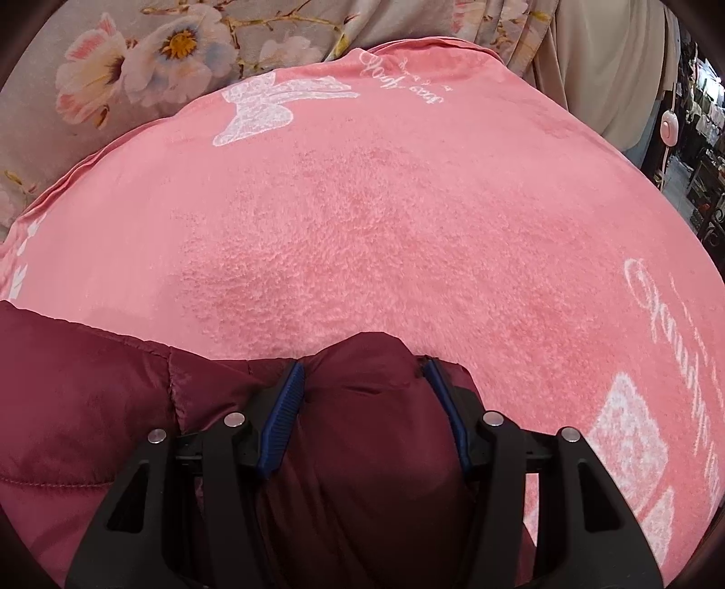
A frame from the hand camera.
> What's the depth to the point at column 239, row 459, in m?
0.061 metres
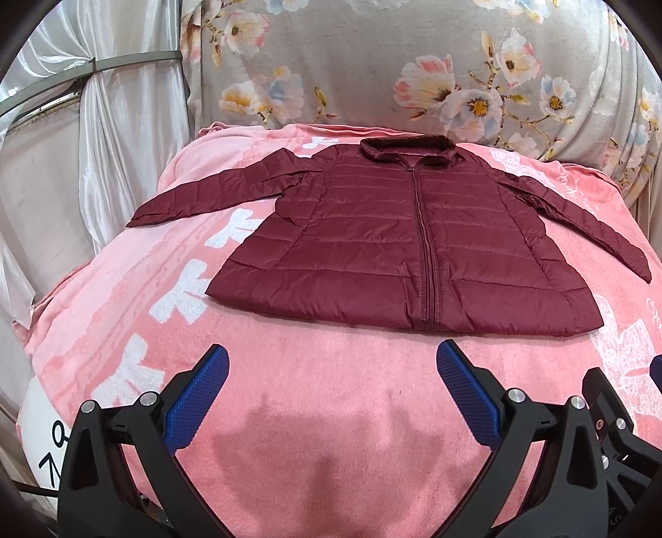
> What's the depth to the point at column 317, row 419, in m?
0.183 metres
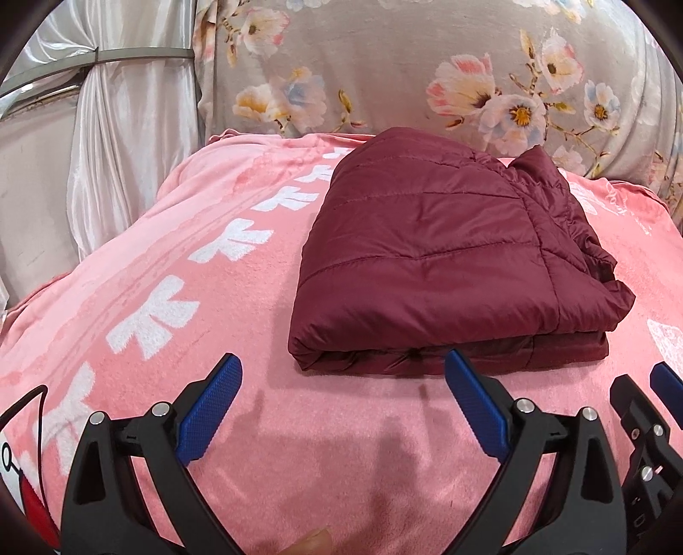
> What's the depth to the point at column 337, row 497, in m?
0.109 metres
